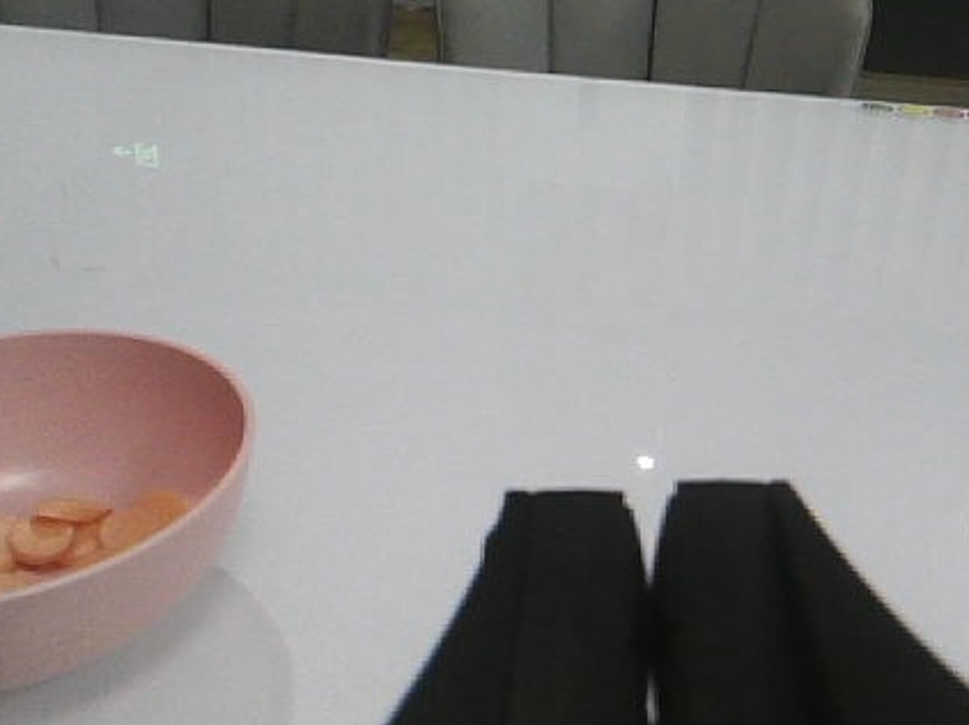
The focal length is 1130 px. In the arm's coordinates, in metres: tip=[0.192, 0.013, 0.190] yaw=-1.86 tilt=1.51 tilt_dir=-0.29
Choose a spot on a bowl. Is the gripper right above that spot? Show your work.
Bowl: pixel (14, 425)
Spot straight below the gripper: (651, 572)
Offset right in the image ≈ -0.201 m
Offset up in the image ≈ 0.228 m
Image right, in the arm's axes = (cos(yaw), sin(yaw)) = (cos(-1.86), sin(-1.86)) = (-0.285, -0.958)
Image up, in the arm's axes = (-sin(yaw), cos(yaw)) = (0.958, -0.285)
Move = offset right × image right + offset up × image up = -0.201 × (-0.285, -0.958) + 0.228 × (0.958, -0.285) = (0.276, 0.128) m
New position = tip + move = (0.192, 0.013) + (0.276, 0.128) = (0.468, 0.141) m
Length of the move = √(0.276² + 0.128²) = 0.304 m
Lined up (within 0.02 m)? 0.304 ≥ 0.02, so no
